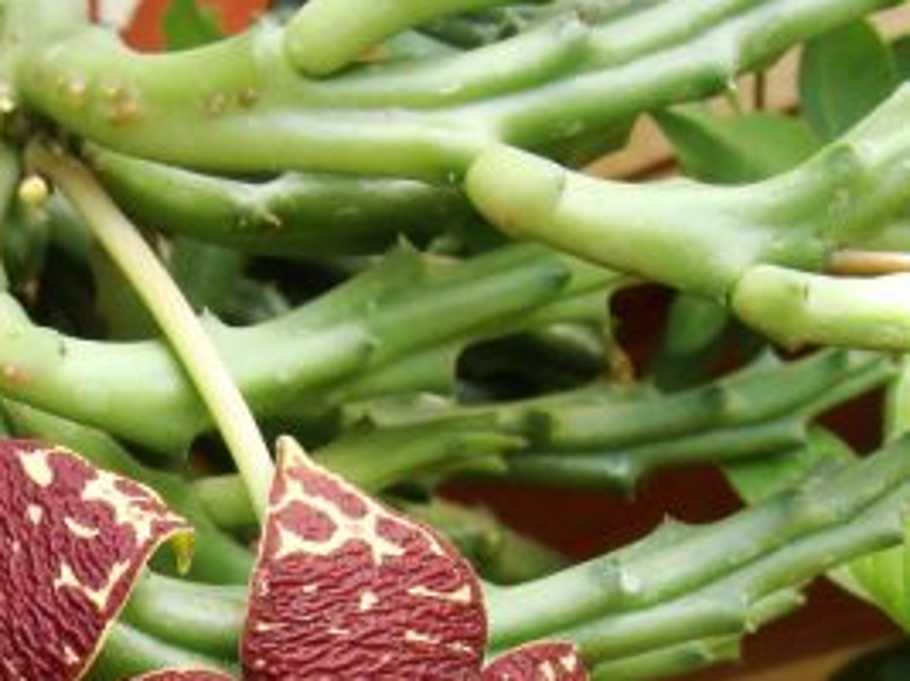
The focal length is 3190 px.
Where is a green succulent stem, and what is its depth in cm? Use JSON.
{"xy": [284, 342], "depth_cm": 22.6}
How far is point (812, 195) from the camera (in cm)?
20.8
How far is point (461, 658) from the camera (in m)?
0.195
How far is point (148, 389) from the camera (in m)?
0.219
